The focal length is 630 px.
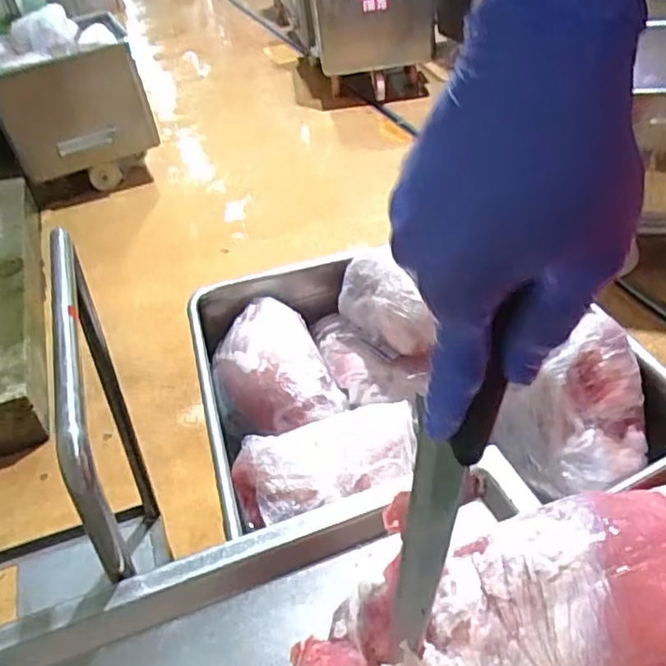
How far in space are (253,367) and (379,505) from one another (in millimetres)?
476

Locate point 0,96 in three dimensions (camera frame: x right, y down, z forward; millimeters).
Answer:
(-1236, -878, 2356)

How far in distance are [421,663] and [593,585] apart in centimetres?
10.1

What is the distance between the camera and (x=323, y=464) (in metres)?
0.896

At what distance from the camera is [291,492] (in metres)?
0.872

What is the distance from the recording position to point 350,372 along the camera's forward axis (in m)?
1.119

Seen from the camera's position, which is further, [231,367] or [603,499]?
[231,367]

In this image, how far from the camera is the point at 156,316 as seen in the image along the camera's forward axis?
7.010 ft

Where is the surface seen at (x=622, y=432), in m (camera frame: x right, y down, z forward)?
(0.405, 0.140, 0.889)

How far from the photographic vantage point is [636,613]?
0.325 metres

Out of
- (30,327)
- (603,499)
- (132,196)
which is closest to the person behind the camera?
(603,499)

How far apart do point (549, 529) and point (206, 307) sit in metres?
0.905

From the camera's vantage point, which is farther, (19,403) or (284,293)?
(19,403)

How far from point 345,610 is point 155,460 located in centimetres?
136.2

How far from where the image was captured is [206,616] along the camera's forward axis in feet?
1.837

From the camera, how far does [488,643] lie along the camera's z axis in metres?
0.341

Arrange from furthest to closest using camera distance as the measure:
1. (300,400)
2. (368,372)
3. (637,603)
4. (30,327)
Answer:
(30,327) > (368,372) > (300,400) > (637,603)

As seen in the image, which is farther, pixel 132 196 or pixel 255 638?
pixel 132 196

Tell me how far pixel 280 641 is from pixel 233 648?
1.58 inches

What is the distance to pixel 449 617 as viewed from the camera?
13.60 inches

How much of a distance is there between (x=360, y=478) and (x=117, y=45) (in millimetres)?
2101

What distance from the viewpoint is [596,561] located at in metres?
0.348

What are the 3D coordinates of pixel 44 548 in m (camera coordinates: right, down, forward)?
(-0.492, 0.367, 1.084)
